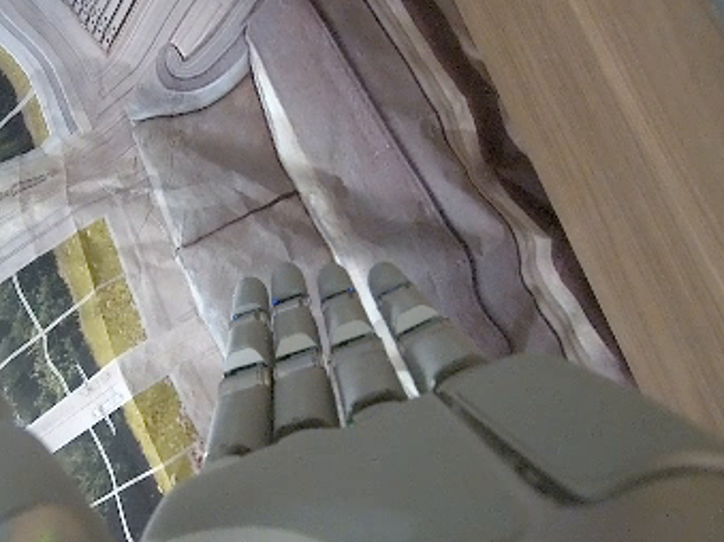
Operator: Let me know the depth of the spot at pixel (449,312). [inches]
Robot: about 20.2 inches
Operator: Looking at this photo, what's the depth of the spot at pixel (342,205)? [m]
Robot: about 0.528 metres
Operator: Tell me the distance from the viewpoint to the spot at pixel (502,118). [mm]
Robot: about 550 millimetres
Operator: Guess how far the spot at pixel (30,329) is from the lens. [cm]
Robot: about 47.6 centimetres
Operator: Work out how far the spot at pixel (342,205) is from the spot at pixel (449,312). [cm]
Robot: about 15.0 centimetres
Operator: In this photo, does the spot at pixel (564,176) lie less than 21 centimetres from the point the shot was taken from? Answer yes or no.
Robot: no
